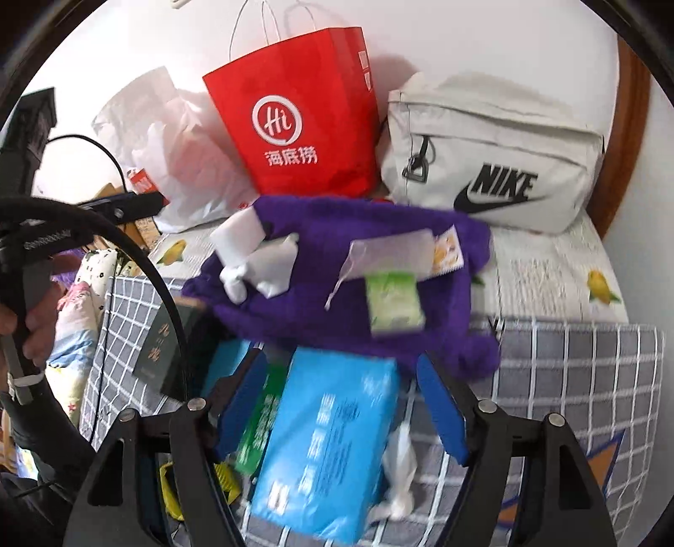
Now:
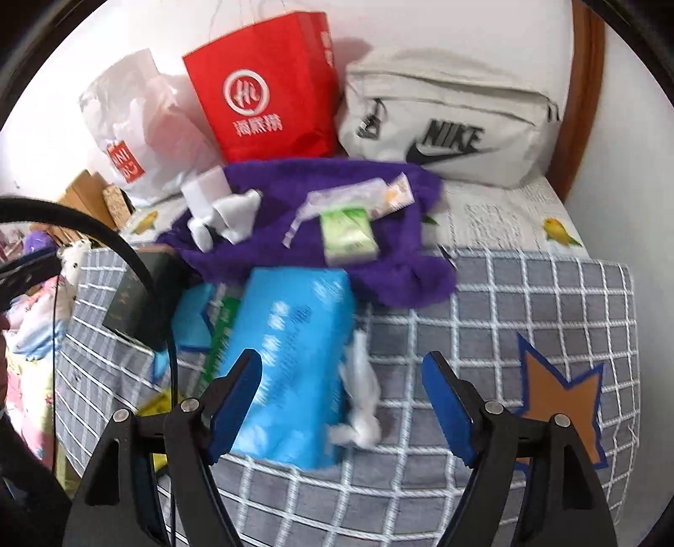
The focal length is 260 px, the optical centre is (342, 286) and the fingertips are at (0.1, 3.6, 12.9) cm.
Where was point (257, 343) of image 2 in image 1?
[305, 432]
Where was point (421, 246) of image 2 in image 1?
[469, 323]
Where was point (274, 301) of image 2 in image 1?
[323, 394]
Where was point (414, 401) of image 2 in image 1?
[446, 479]
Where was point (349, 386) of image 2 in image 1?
[389, 468]
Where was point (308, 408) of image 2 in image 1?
[353, 498]
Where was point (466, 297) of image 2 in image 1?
[508, 375]
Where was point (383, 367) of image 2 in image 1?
[421, 446]
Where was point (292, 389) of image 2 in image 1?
[337, 480]
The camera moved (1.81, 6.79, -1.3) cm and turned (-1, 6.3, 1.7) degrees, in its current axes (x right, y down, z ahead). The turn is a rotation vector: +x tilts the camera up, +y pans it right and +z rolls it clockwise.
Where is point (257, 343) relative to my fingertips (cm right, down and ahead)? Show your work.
In image 1: (305, 432)
Lens distortion: too large to triangulate
Depth: about 18.2 cm
Right of the camera: about -6.3 cm
Down from the camera: about 4.2 cm
From the fingertips = (right, down, depth) - fingertips = (-6.3, 4.2, 18.2) - (0.1, 3.6, 12.9) = (-6.4, 0.6, 5.3) cm
Between the fingers? no
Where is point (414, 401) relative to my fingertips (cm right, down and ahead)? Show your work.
In image 1: (446, 479)
Lens distortion: too large to triangulate
Depth: about 19.6 cm
Right of the camera: about 6.0 cm
Down from the camera: about 9.6 cm
From the fingertips = (right, down, depth) - fingertips = (6.0, 9.6, 19.6) - (0.1, 3.6, 12.9) = (5.9, 6.0, 6.7) cm
Between the fingers? no
